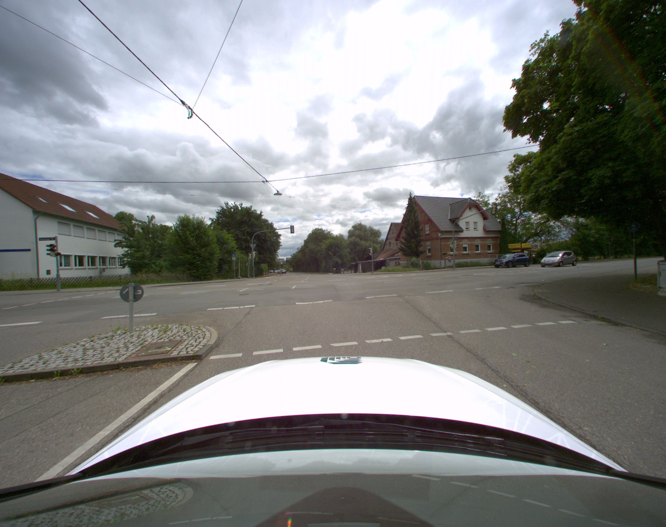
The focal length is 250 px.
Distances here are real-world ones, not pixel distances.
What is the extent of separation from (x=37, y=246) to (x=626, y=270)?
4727 centimetres

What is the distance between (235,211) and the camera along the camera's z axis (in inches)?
1898

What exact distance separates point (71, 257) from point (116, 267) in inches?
334

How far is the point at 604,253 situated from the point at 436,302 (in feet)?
168

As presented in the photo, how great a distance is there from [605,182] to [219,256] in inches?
1350

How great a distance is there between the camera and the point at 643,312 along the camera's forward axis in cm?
608

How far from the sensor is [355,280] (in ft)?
59.8

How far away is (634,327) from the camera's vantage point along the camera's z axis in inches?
205

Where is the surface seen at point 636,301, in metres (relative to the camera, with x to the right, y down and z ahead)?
(8.60, 1.12, 7.17)

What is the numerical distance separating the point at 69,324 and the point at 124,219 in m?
74.0

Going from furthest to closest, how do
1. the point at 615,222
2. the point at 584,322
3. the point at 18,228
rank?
1. the point at 18,228
2. the point at 615,222
3. the point at 584,322

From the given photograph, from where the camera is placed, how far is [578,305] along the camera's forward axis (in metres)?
7.40

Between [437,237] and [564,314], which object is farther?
[437,237]

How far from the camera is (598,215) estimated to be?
9.58 metres

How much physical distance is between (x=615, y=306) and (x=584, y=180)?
4.21 metres

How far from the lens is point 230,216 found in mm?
48349

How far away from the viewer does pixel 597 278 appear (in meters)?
13.2

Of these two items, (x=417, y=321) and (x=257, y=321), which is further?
(x=257, y=321)

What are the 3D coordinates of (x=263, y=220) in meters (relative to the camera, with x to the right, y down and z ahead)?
(-17.69, -9.67, 59.27)

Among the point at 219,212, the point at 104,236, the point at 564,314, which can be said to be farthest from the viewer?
the point at 219,212

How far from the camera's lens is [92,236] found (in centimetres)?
3024

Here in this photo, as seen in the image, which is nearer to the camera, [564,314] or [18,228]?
[564,314]

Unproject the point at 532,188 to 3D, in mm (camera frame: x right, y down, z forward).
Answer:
(7910, -2942, 10147)
